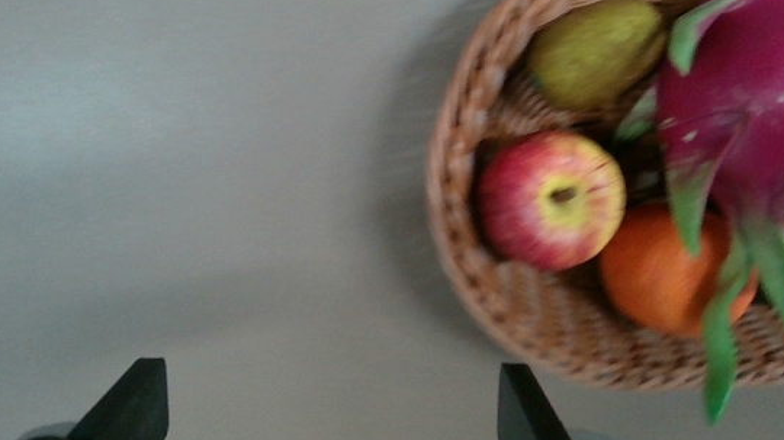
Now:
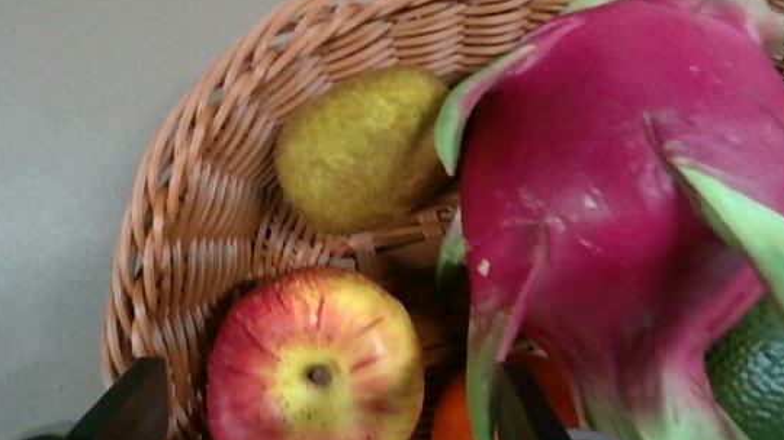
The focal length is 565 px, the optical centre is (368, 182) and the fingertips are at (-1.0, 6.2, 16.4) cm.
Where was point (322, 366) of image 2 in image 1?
[569, 188]
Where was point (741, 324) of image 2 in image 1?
out of view
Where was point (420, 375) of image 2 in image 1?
[624, 199]
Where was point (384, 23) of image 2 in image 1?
out of view
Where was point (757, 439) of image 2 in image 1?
out of view
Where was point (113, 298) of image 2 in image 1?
[444, 135]
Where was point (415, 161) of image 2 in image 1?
[638, 64]
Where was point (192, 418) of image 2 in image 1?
[471, 216]
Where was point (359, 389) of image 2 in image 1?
[590, 204]
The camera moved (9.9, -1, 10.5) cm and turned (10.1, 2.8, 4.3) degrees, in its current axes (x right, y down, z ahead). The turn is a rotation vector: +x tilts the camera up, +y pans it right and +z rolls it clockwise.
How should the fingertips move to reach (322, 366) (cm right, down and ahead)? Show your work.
In image 1: (569, 188)
Lens distortion: small
With the camera's turn undone = (569, 188) rotated by (-10.1, -2.8, -4.3) degrees = (545, 274)
Parallax in x = 545 − 322 = 223 px
Pixels from centre = 545 − 368 = 177 px
Depth = (focal length × move right − pixels from centre × move ahead) / parallax = (565 × 9.9 − 177 × 10.5) / 223 = (5593.5 − 1858.5) / 223 = 3735 / 223 = 16.7 cm
Right of the camera = (x − centre x) × depth / focal length = (322 − 368) × 16.7 / 565 = -1.4 cm
Down from the camera = (y − centre y) × depth / focal length = (366 − 182) × 16.7 / 565 = 5.4 cm
Offset = (right, down, depth) − fingertips = (-1.4, 5.4, 16.7) − (-1.0, 6.2, 16.4) = (-0.4, -0.8, 0.3) cm
Between the fingers? yes
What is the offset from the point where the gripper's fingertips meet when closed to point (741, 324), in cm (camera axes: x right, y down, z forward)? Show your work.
In image 1: out of view, so can't triangulate
Estimated depth ≈ 15.7 cm
Right of the camera = (x − centre x) × depth / focal length = (741 − 368) × 15.7 / 565 = 10.4 cm
Down from the camera = (y − centre y) × depth / focal length = (324 − 182) × 15.7 / 565 = 3.9 cm
Offset = (right, down, depth) − fingertips = (10.4, 3.9, 15.7) − (-1.0, 6.2, 16.4) = (11.4, -2.3, -0.7) cm
Between the fingers? no
